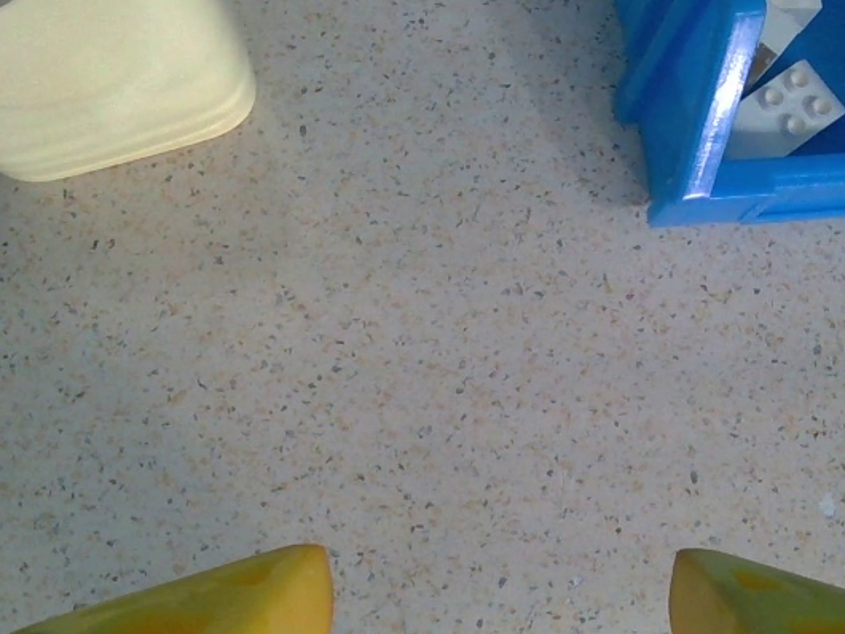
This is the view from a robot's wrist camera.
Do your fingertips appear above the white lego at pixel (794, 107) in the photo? no
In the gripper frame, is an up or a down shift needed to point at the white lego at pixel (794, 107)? up
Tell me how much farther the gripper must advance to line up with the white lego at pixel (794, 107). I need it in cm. 23.3 cm
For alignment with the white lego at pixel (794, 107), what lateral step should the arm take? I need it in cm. 13.1 cm right
